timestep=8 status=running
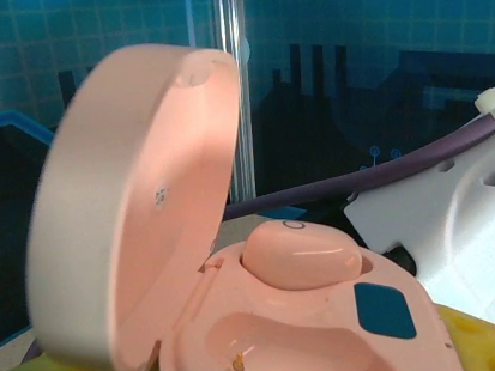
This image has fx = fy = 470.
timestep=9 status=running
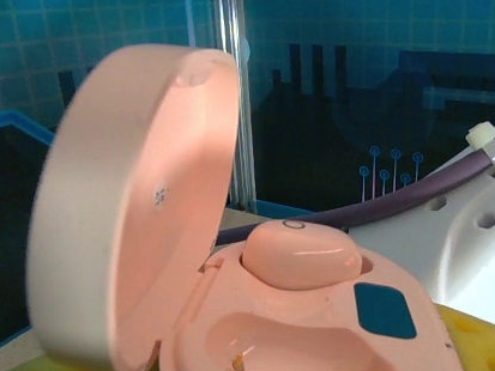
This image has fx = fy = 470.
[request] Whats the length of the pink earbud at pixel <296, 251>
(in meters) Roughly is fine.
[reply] 0.02 m
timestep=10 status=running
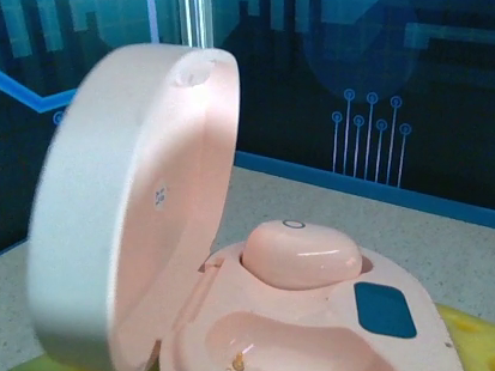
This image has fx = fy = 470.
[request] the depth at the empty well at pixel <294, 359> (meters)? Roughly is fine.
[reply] 0.06 m
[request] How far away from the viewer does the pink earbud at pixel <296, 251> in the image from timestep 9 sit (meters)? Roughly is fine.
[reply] 0.09 m
